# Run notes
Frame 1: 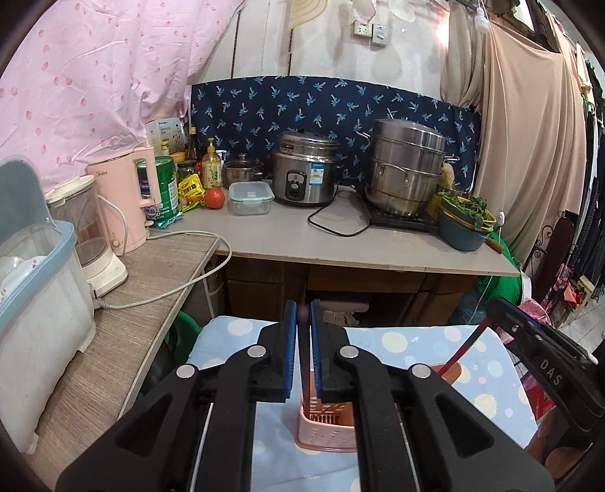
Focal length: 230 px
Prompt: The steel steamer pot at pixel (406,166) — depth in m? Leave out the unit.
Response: 0.66

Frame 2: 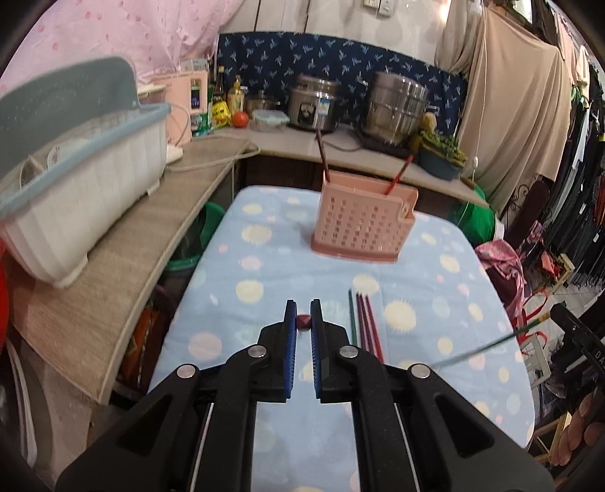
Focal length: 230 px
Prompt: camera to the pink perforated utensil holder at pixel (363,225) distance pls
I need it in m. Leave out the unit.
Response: 0.40

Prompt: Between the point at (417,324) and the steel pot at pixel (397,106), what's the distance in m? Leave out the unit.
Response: 0.85

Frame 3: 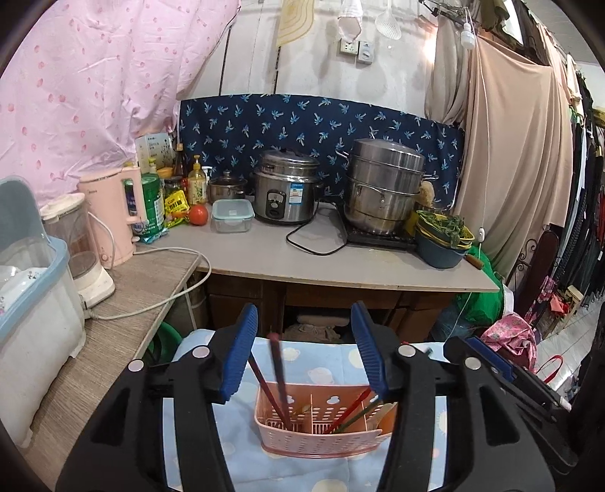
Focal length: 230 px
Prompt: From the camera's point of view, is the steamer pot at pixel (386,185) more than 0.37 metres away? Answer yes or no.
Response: Yes

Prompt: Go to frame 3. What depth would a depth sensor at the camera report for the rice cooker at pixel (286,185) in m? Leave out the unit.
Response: 0.80

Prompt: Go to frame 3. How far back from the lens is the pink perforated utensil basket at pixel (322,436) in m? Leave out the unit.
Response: 0.18

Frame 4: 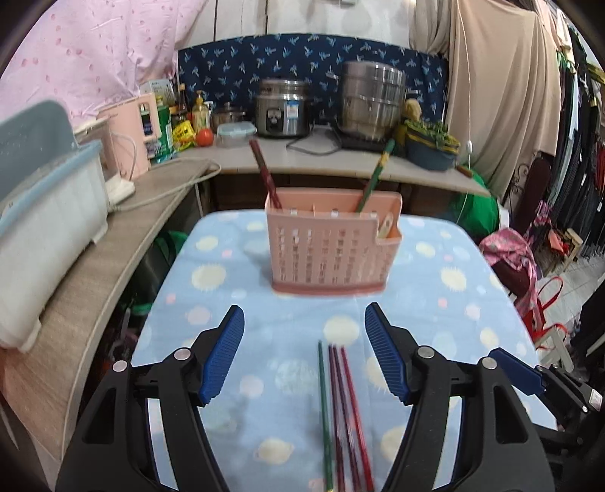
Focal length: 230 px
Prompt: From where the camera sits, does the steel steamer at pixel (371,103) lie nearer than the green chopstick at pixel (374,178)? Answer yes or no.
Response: No

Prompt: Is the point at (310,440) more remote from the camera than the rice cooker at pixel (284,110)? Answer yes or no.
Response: No

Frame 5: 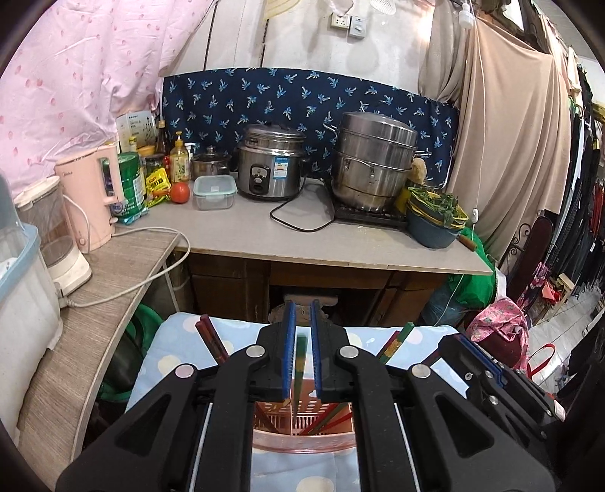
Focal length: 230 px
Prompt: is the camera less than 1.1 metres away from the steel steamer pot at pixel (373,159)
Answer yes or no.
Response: Yes

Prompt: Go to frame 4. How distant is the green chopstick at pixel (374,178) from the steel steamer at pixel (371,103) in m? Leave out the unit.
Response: 0.61

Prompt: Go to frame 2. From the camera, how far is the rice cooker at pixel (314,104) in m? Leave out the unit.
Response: 0.87

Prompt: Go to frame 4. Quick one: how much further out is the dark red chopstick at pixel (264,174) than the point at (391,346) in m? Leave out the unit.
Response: 0.21

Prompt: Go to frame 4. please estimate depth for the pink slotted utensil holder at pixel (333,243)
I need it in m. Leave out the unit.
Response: 0.29

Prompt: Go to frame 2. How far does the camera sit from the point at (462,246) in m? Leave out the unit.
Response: 0.55

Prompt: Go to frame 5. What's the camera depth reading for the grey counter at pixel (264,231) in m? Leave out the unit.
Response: 0.66

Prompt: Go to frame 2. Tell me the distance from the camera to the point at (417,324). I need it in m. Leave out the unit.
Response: 0.35

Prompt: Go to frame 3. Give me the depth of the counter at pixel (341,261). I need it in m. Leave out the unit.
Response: 0.71

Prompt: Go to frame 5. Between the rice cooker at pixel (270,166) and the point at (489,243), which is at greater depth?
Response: point at (489,243)

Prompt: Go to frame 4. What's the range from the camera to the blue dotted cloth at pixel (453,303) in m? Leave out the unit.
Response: 0.34

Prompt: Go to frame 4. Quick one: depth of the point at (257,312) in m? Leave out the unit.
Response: 0.33

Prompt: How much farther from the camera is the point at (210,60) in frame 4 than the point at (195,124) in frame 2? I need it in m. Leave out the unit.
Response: 0.11

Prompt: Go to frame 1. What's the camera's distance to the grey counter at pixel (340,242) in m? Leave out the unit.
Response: 0.66

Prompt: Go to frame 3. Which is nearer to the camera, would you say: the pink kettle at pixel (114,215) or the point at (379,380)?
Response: point at (379,380)

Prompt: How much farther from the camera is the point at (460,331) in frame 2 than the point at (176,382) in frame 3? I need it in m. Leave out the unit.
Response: 0.28

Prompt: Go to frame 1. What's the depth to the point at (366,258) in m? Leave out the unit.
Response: 0.60

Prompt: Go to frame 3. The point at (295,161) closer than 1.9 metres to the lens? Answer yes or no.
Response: Yes

